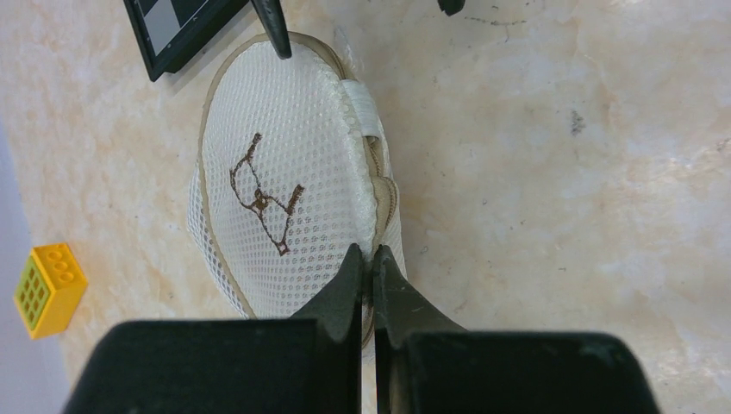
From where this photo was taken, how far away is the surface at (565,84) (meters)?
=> Approximately 0.184 meters.
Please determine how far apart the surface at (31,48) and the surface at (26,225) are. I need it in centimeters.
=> About 22.6 centimeters.
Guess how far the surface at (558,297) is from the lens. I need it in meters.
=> 0.193 meters or so.
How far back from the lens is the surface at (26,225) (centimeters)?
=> Close to 49.2 centimeters.
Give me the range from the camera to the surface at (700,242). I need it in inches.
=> 6.4 inches, roughly.
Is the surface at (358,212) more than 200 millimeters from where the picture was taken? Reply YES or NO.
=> NO
